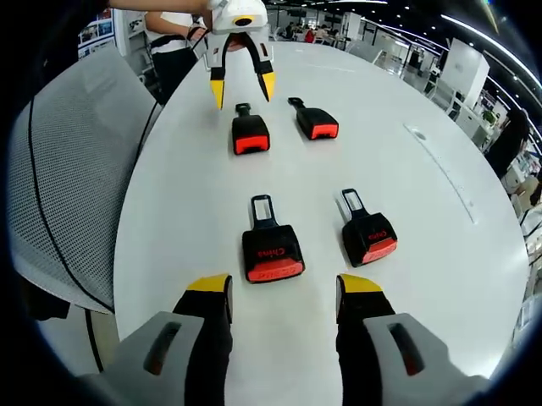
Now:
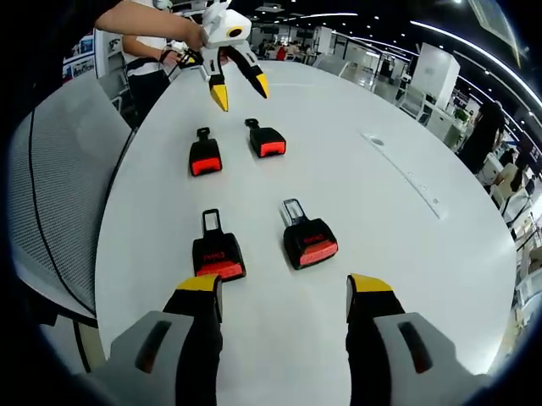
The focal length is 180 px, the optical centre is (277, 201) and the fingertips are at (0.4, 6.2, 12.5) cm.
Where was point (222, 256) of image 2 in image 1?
[281, 253]
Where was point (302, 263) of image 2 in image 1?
[364, 261]
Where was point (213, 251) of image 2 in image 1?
[271, 247]
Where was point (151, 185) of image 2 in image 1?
[184, 164]
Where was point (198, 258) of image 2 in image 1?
[251, 254]
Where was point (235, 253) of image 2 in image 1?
[296, 249]
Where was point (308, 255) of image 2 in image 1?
[371, 253]
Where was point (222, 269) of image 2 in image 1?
[281, 268]
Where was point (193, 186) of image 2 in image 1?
[236, 166]
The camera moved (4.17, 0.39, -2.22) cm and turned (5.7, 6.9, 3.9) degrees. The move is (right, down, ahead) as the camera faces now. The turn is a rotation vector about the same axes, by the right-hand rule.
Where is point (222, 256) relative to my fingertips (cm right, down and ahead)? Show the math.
Match in image 1: (281, 253)
Lens distortion: too large to triangulate
Depth by eye ≈ 15.9 cm
Right of the camera ≈ -5.2 cm
Down from the camera ≈ 5.2 cm
Offset = (right, down, depth) - fingertips = (-5.2, 5.2, 15.9) - (0.4, 6.2, 12.5) = (-5.6, -1.0, 3.4) cm
Is that point where the fingertips would close? no
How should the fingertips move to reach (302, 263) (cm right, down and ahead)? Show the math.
Match in image 1: (364, 261)
Lens distortion: too large to triangulate
Depth by eye ≈ 17.4 cm
Right of the camera ≈ 2.6 cm
Down from the camera ≈ 6.3 cm
Offset = (right, down, depth) - fingertips = (2.6, 6.3, 17.4) - (0.4, 6.2, 12.5) = (2.2, 0.1, 4.9) cm
Is that point where the fingertips would close? no
